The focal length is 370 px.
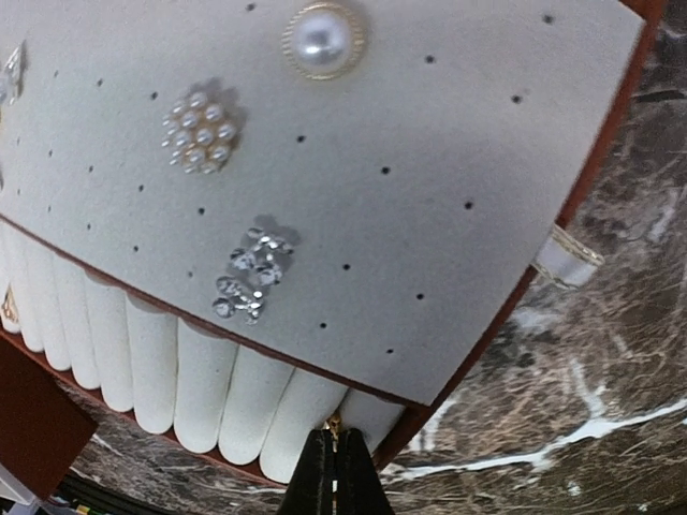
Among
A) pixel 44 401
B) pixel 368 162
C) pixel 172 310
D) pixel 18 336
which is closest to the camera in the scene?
pixel 368 162

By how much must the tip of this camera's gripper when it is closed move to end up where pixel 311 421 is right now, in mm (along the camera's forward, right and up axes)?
(-2, -6, 8)

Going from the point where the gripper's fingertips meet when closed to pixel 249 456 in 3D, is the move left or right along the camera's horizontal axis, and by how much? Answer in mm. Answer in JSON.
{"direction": "left", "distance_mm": 27}

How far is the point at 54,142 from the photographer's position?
65mm

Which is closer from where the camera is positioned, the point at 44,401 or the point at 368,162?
the point at 368,162

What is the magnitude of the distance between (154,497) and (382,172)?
0.264 m

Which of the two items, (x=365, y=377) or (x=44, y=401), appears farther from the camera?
(x=44, y=401)

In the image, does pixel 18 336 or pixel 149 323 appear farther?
pixel 18 336

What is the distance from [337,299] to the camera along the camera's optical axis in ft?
0.237

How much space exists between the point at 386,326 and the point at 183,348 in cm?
5.3

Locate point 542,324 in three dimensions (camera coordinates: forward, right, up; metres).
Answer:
(0.089, 0.058, -0.018)

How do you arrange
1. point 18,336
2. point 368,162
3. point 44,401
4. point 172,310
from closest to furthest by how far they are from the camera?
point 368,162 → point 172,310 → point 18,336 → point 44,401

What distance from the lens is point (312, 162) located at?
0.061 metres

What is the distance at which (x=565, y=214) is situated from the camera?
63 millimetres

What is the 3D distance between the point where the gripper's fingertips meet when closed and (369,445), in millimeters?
10

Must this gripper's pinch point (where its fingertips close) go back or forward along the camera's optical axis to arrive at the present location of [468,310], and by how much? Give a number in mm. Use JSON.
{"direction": "back", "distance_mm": 24}

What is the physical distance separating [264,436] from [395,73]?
10.0 cm

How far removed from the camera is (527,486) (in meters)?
0.125

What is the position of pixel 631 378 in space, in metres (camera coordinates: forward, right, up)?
(0.092, 0.101, -0.041)

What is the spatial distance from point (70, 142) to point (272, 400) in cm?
8.1

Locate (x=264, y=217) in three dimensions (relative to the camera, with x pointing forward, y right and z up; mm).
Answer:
(67, -13, 8)

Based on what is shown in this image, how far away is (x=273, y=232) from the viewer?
6.8 centimetres

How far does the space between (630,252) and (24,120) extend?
0.516 feet

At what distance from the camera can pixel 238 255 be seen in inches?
2.79

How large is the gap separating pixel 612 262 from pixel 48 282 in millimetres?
165

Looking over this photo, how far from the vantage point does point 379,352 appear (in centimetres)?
7.6

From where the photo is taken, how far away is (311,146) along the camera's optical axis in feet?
0.198
